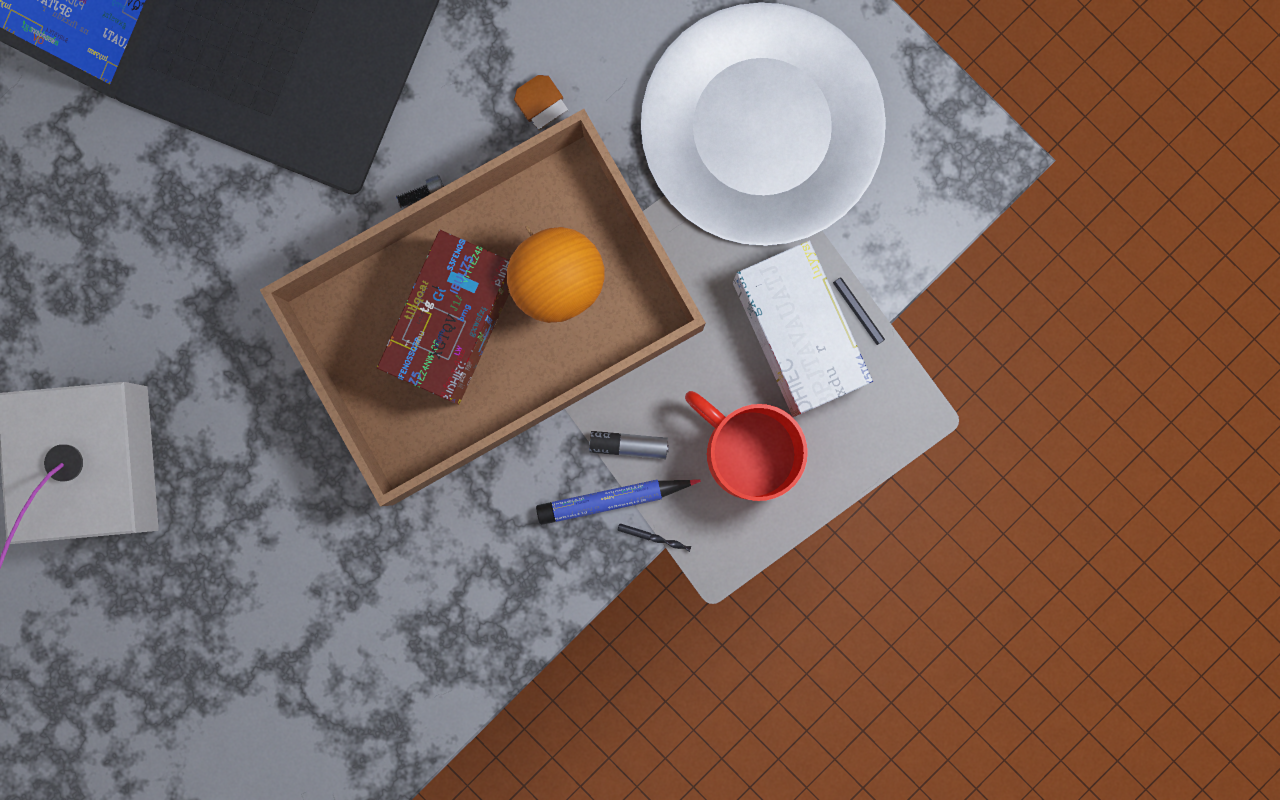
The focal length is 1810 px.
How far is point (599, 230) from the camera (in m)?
1.534
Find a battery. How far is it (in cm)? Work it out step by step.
Location: (628, 445)
Endpoints: (590, 441), (668, 448)
Size in the image = √((668 - 590)² + (448 - 441)²) = 78 px
Physical size ≈ 6.5 cm
Depth = focal length × physical size / size in the image = 1810 × 6.5 / 78 = 150.8 cm
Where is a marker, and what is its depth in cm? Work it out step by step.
Location: (609, 500)
Endpoints: (537, 515), (700, 480)
Size in the image = √((700 - 537)² + (515 - 480)²) = 167 px
Physical size ≈ 13.9 cm
Depth = focal length × physical size / size in the image = 1810 × 13.9 / 167 = 150.7 cm
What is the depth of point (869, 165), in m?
1.524
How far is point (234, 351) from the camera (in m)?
1.534
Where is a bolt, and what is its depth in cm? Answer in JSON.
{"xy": [421, 192], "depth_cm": 152.7}
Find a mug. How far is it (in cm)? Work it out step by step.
Location: (753, 449)
Endpoints: (733, 495), (750, 405)
Size in the image = √((750 - 733)² + (495 - 405)²) = 92 px
Physical size ≈ 7.7 cm
Depth = focal length × physical size / size in the image = 1810 × 7.7 / 92 = 151.5 cm
